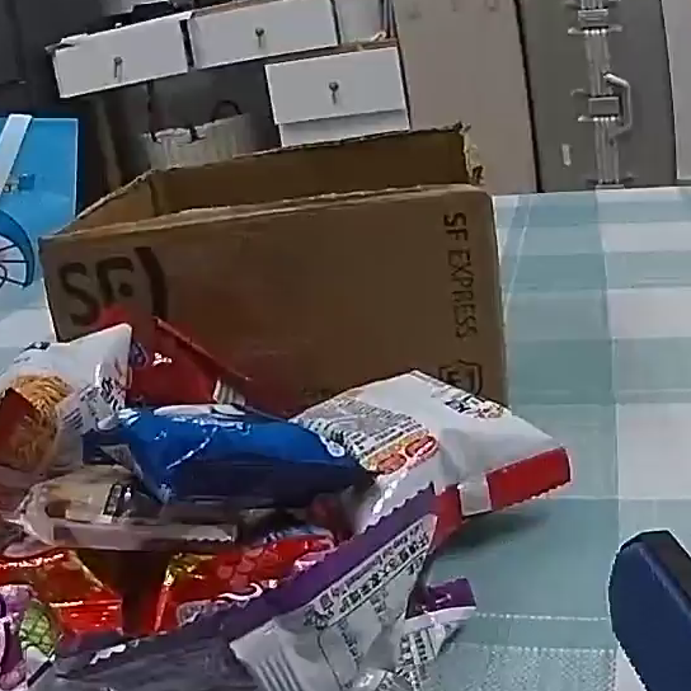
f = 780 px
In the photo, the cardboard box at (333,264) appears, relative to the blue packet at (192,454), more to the right.
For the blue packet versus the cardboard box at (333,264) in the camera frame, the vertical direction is down.
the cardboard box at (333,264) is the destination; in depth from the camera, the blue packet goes farther
